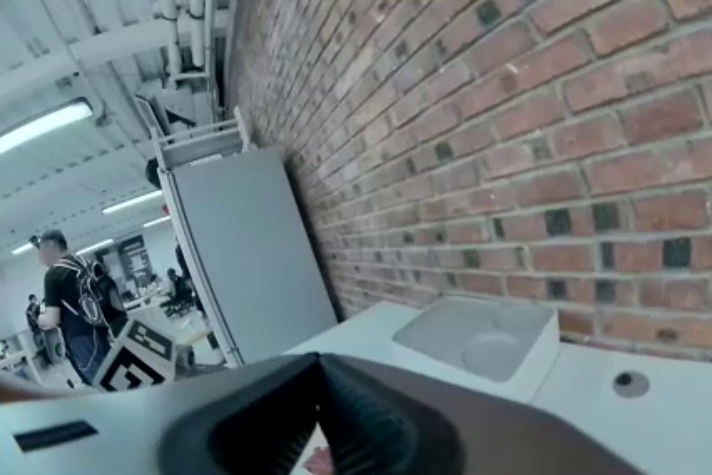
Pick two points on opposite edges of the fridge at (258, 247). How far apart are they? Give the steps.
Physical span ≈ 54.0 cm
Opposite edges: (191, 272), (304, 232)
Apparent span = sqrt((304 - 191)^2 + (272 - 232)^2) = 120 px
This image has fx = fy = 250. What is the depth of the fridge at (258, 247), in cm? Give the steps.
Distance from the camera = focal length * physical span / apparent span = 250 * 54.0 / 120 = 112.5 cm
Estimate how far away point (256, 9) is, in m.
1.02
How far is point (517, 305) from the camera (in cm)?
40.0
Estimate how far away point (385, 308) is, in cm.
81.4
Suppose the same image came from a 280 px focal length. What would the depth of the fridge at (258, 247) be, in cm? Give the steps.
Distance from the camera = focal length * physical span / apparent span = 280 * 54.0 / 120 = 126.0 cm
